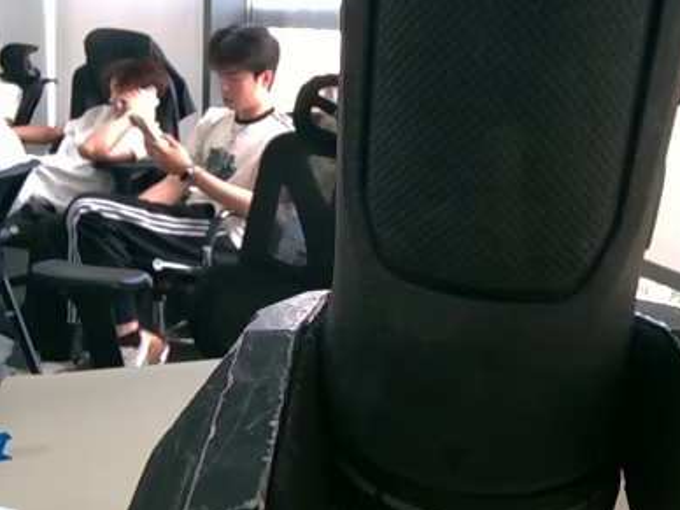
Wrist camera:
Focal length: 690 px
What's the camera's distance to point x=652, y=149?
~2.3 inches.
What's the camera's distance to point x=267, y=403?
~2.7 inches.
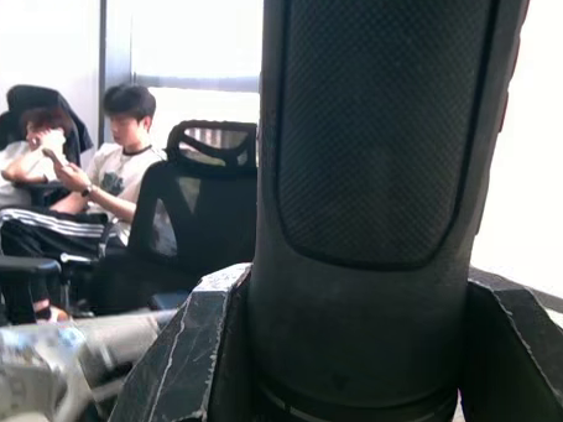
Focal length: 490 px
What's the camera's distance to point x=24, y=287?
~47.9 inches.
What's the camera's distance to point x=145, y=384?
~2.5 inches.
